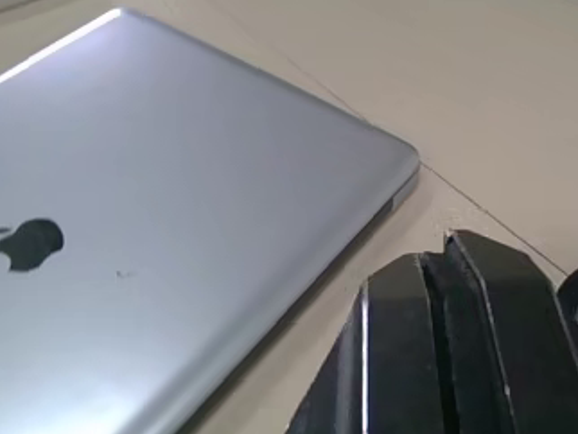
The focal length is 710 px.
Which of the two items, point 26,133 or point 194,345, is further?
point 26,133

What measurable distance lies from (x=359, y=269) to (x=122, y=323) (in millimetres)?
105

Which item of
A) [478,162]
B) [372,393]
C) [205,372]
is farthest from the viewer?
[478,162]

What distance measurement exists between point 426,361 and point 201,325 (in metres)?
0.242

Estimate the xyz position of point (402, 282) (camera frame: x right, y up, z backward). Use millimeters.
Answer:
(13, -7, -78)

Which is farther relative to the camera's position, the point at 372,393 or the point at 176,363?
the point at 176,363

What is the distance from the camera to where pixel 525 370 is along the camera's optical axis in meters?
0.062

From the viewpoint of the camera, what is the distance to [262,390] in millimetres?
291

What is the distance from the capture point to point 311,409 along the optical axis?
0.070 metres

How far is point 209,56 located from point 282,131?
0.249 ft

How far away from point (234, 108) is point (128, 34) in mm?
93

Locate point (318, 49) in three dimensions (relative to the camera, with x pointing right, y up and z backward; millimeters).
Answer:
(18, 103, -434)

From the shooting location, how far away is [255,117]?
38.5 centimetres

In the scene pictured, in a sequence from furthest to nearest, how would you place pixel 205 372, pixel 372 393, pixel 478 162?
pixel 478 162
pixel 205 372
pixel 372 393

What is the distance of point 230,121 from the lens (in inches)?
15.12

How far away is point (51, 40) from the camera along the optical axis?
1.444ft

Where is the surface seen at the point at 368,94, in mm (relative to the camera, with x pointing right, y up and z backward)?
(46, 71, -407)

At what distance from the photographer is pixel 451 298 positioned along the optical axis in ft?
0.243

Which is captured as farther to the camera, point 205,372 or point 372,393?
point 205,372

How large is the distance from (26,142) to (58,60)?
6.6cm

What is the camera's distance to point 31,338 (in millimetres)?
298

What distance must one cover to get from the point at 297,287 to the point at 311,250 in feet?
0.074

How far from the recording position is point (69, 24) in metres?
0.451
